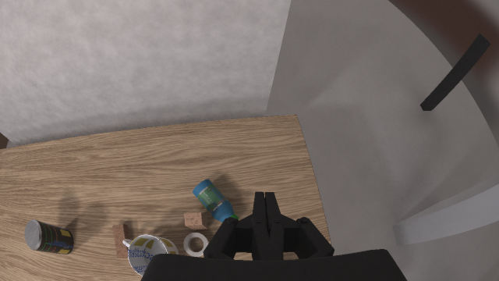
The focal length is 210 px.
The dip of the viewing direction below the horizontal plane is 61 degrees.
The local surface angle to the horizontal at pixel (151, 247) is 0 degrees.
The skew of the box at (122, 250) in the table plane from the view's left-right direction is 72 degrees.
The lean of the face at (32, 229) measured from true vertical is 90 degrees.
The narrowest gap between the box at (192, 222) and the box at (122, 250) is 15 centimetres.
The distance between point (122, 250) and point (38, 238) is 19 centimetres.
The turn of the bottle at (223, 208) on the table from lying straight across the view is 47 degrees.
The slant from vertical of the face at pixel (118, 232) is 90 degrees.
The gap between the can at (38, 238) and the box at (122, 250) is 14 centimetres.
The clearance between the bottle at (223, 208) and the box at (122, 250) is 17 centimetres.
